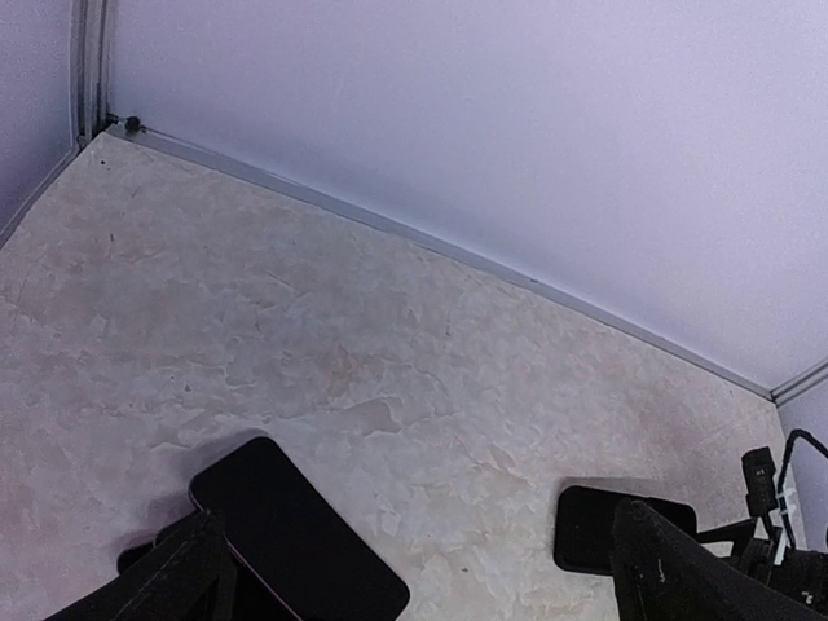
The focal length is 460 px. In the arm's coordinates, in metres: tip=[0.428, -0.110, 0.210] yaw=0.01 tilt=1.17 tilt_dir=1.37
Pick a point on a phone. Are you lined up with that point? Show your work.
Phone: pixel (289, 536)
Spot straight below the gripper: (282, 578)
Gap right in the picture ≈ 0.003 m
Gap up in the picture ≈ 0.027 m
Picture right, in the arm's axes = (cos(yaw), sin(yaw)) = (cos(0.01), sin(0.01)) = (1.000, 0.010)
Picture up, in the arm's axes = (-sin(yaw), cos(yaw)) = (-0.010, 1.000)
Move = gap right · picture right + gap up · picture up = 0.003 · (1.000, 0.010) + 0.027 · (-0.010, 1.000) = (0.003, 0.027) m
New position = tip + move = (0.428, -0.110) + (0.003, 0.027) = (0.431, -0.083) m
Length of the move = √(0.003² + 0.027²) = 0.027 m
Lined up (within 0.02 m)? 0.027 ≥ 0.02, so no
